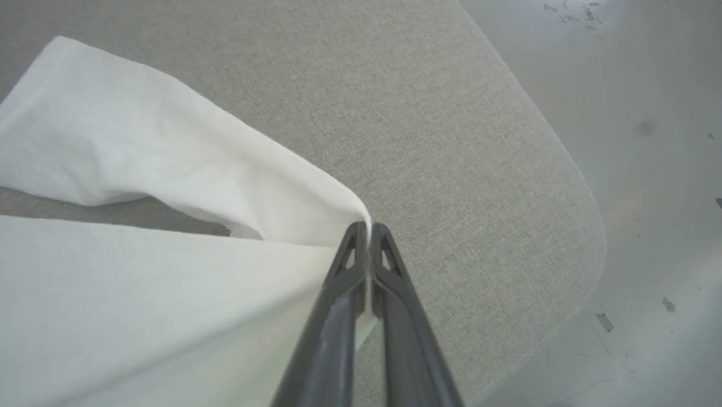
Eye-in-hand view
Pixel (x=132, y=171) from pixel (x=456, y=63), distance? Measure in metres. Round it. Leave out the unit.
0.22
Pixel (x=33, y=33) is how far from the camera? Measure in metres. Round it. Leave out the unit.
0.19
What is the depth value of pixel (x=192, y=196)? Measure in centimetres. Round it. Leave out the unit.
14
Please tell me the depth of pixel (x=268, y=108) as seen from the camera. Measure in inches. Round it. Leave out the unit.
7
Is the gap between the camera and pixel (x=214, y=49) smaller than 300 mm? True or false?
true
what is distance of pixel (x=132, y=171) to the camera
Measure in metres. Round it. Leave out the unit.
0.14
